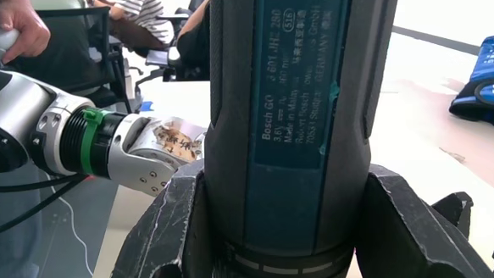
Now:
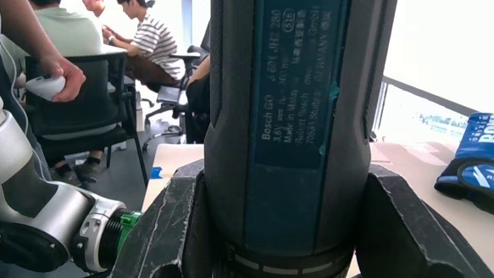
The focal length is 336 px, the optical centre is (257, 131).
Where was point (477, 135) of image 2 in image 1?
[493, 56]
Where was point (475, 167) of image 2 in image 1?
out of view
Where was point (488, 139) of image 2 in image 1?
out of view
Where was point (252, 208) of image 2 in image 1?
on the gripper
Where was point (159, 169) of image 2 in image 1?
[150, 101]
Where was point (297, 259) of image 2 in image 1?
on the gripper
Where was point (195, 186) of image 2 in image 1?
on the gripper
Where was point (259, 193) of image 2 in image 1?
on the gripper
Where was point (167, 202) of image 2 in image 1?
on the gripper
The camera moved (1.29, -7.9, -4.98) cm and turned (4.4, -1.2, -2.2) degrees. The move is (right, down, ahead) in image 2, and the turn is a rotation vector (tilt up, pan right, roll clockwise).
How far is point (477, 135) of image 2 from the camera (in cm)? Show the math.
Same point in image 1: (493, 56)
Lens distortion: small
With the camera's turn undone = (493, 56) rotated by (-4.4, 1.2, 2.2) degrees = (503, 91)
Parallax in y = 91 - 135 = -44 px
Pixels from centre = 91 - 131 = -40 px
Depth = (focal length * move down - pixels from centre * move ahead) / parallax = (336 * (-7.9) - (-40) * (-4.98)) / (-44) = (-2654.4 - 199.2) / (-44) = -2853.6 / (-44) = 64.9 cm
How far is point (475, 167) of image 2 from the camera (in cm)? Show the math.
Same point in image 1: out of view, so can't triangulate
Depth by eye ≈ 57.2 cm
